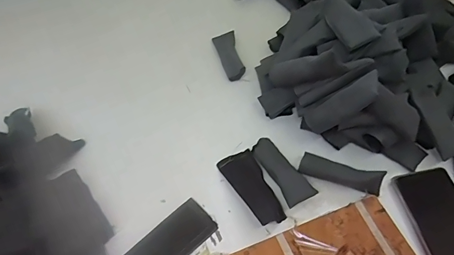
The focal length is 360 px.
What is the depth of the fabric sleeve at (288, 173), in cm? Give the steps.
Edge pixels: (254, 145), (305, 200)
Real size ≈ 9.9 cm
Size in pixels = sqrt((305 - 254)^2 + (200 - 145)^2) = 75 px
Depth = focal length * real size / size in pixels = 360 * 9.9 / 75 = 47.5 cm
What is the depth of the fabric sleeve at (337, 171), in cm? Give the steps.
Edge pixels: (301, 160), (381, 183)
Real size ≈ 10.8 cm
Size in pixels = sqrt((381 - 301)^2 + (183 - 160)^2) = 83 px
Depth = focal length * real size / size in pixels = 360 * 10.8 / 83 = 46.8 cm
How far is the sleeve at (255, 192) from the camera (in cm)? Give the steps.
Edge pixels: (236, 153), (277, 223)
Real size ≈ 10.6 cm
Size in pixels = sqrt((277 - 236)^2 + (223 - 153)^2) = 81 px
Depth = focal length * real size / size in pixels = 360 * 10.6 / 81 = 47.1 cm
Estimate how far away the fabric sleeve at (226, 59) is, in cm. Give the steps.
Edge pixels: (221, 34), (239, 79)
Real size ≈ 8.2 cm
Size in pixels = sqrt((239 - 221)^2 + (79 - 34)^2) = 48 px
Depth = focal length * real size / size in pixels = 360 * 8.2 / 48 = 61.5 cm
